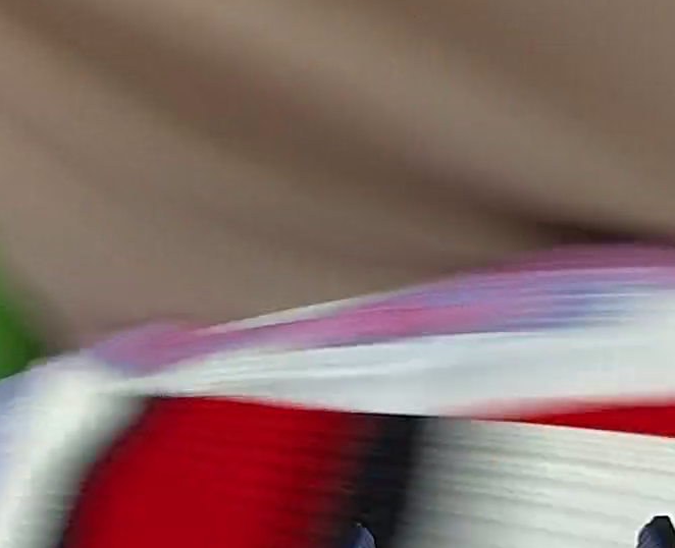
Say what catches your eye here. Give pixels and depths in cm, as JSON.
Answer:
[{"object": "sweater", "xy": [607, 512], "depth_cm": 17.9}]

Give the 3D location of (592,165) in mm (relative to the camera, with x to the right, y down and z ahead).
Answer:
(92, -43, 217)

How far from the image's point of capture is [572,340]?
0.243 metres

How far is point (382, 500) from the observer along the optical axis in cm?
21.7

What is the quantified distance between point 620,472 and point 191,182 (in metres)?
0.284

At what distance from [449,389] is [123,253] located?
0.289m

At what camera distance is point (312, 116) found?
26.5 cm

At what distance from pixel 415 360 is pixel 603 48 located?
0.521ft

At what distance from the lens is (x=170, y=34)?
0.840 feet

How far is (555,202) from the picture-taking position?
24.4cm

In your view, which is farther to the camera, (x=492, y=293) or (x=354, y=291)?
(x=354, y=291)

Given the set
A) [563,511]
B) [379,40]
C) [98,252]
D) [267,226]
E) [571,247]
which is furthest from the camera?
[98,252]

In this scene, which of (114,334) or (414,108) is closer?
(414,108)

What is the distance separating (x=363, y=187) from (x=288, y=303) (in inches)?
5.27

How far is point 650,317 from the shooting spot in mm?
235

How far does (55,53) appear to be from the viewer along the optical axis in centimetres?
31.3

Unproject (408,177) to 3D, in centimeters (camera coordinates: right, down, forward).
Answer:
(3.1, -4.3, 28.0)

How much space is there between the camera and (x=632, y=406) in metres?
0.205
